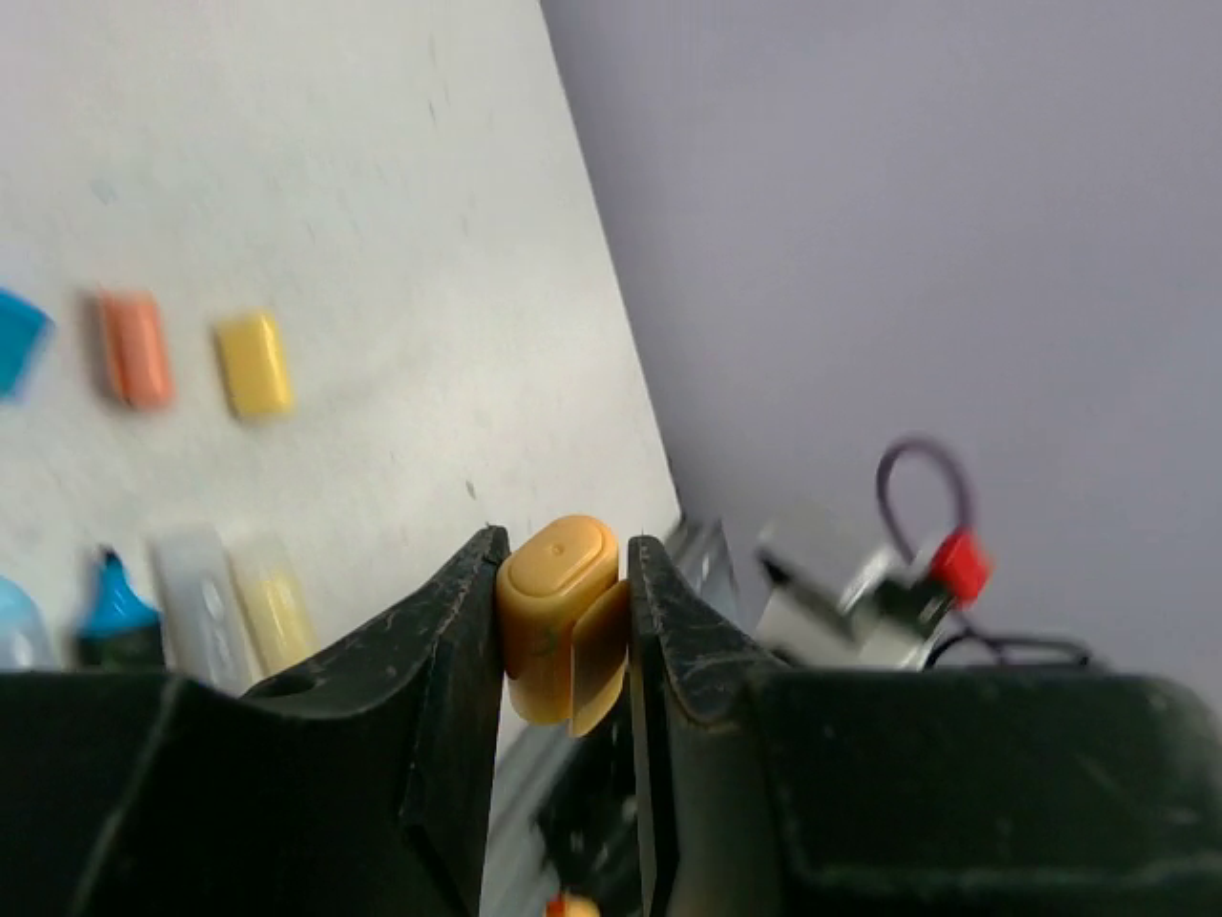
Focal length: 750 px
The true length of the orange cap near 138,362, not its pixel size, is 41mm.
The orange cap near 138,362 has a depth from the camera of 267mm.
